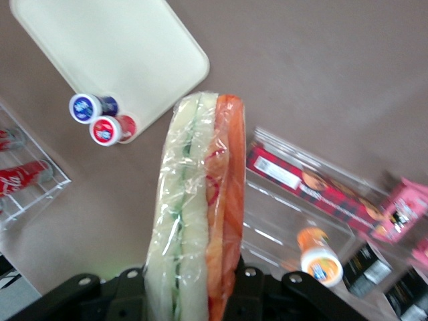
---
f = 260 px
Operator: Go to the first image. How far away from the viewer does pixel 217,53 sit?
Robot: 49.3 centimeters
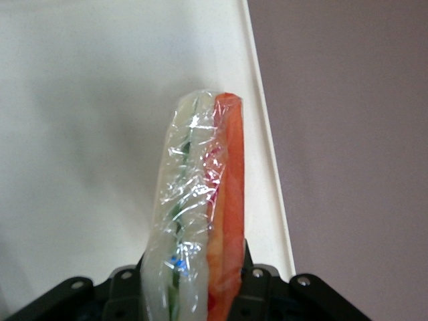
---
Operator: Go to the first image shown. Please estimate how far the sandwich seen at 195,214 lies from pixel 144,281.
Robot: 3.4 centimeters
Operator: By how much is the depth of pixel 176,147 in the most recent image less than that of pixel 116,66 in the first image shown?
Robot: 40.4 centimeters
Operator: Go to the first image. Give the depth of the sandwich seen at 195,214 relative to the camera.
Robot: 11.4 centimeters
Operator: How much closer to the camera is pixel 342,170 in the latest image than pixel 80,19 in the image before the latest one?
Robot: 30.4 centimeters
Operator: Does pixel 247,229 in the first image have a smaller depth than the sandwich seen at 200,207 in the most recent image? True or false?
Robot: false
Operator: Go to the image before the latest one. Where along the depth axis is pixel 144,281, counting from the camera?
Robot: 10.4 centimeters
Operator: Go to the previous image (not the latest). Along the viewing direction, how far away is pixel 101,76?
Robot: 54.0 centimeters
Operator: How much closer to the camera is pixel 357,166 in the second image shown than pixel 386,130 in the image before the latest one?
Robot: 25.3 centimeters
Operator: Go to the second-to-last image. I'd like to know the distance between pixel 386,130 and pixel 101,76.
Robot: 57.2 centimeters
